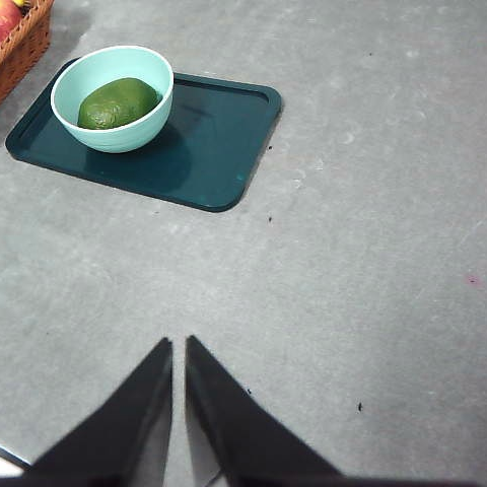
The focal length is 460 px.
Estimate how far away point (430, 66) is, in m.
0.470
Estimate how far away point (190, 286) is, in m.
0.380
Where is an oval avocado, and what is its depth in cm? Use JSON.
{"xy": [126, 98], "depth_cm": 43.8}
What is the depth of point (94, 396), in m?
0.343
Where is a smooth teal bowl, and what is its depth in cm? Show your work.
Location: (113, 63)
Edges: (51, 99), (171, 99)
Apparent size = 171 - 51 = 120 px
Actual size ≈ 11.5 cm
Depth = focal length × actual size / apparent size = 460 × 11.5 / 120 = 44.1 cm
